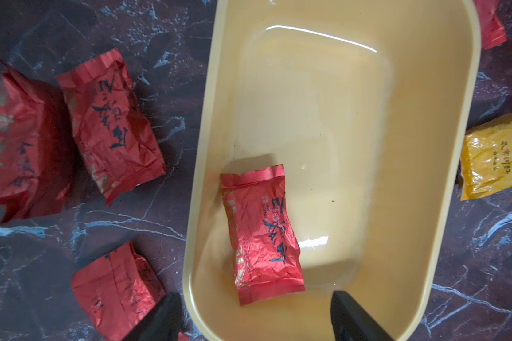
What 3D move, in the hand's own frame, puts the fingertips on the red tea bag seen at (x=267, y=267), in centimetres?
right: 0.9 centimeters; down: 3.7 centimeters; forward: 5.1 centimeters
